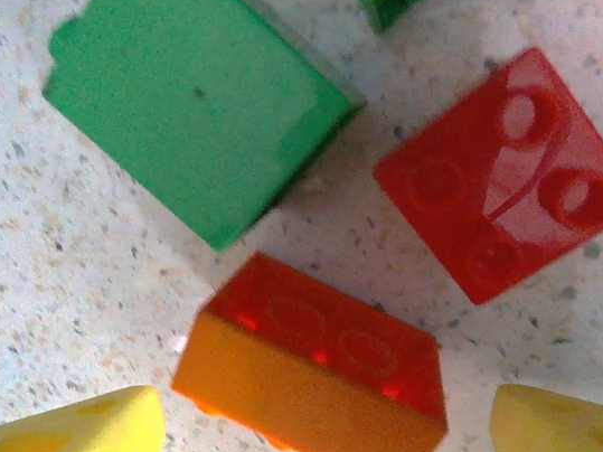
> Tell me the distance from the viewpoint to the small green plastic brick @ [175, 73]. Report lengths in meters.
0.062 meters.
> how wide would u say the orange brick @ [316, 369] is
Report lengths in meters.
About 0.047 meters across.
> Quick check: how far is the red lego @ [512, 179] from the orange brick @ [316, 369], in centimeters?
About 4.7 centimeters.
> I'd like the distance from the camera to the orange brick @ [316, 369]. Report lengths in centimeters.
Approximately 7.5 centimeters.
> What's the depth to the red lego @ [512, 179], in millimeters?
Its depth is about 75 millimeters.
